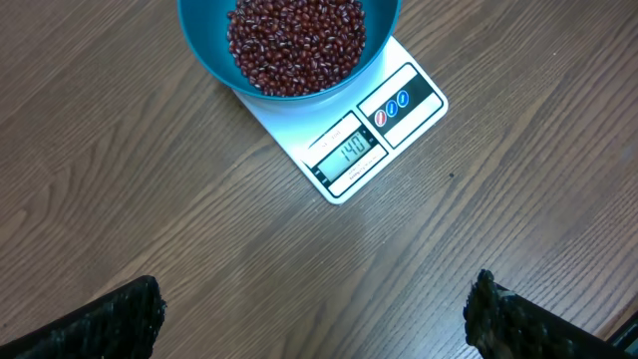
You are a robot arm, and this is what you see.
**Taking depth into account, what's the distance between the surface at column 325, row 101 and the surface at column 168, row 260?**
22.6 centimetres

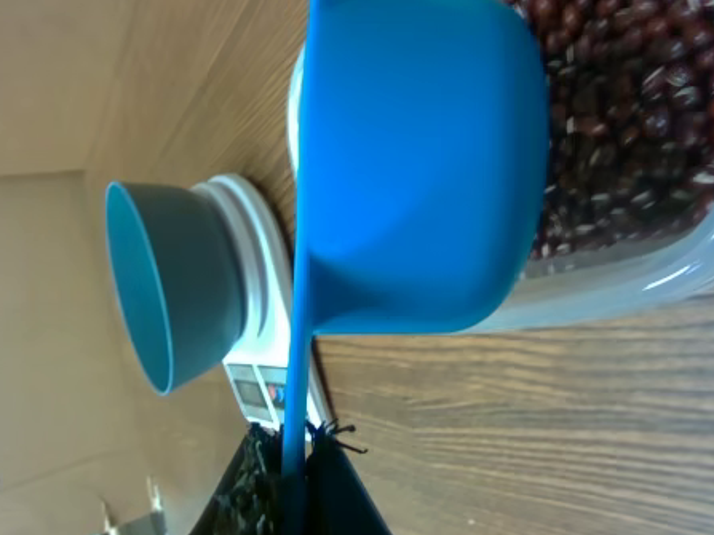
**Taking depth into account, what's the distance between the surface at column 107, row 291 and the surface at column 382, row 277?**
114.9 centimetres

